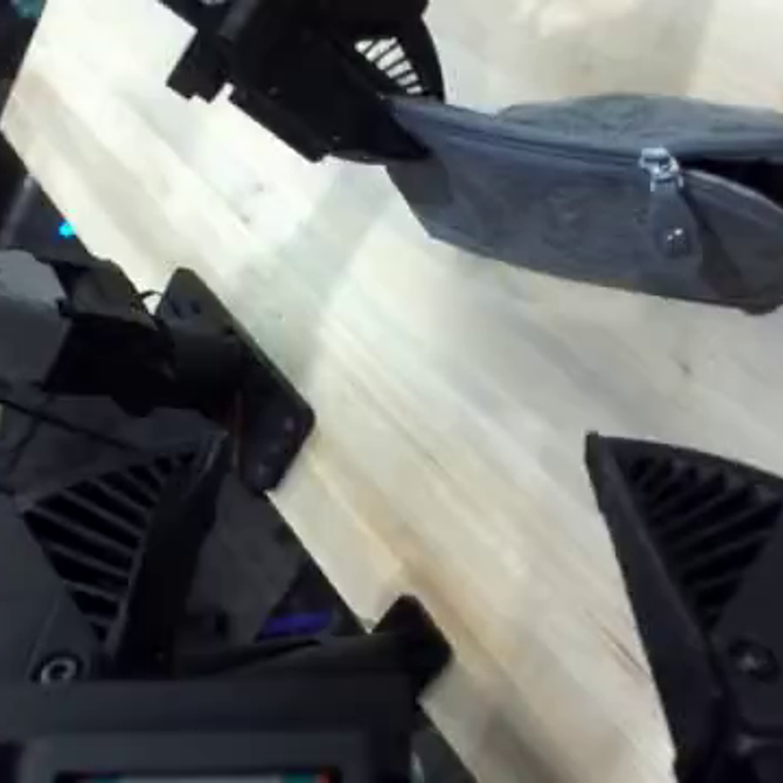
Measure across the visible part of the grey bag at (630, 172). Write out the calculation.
True size ~ 8.3 cm
Edge pixels: (614, 284), (641, 97)
Size in the image = sqrt((641 - 614)**2 + (284 - 97)**2) = 189 px
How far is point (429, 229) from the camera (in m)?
0.458
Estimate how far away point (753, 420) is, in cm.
35.6
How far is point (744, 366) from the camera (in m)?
0.361
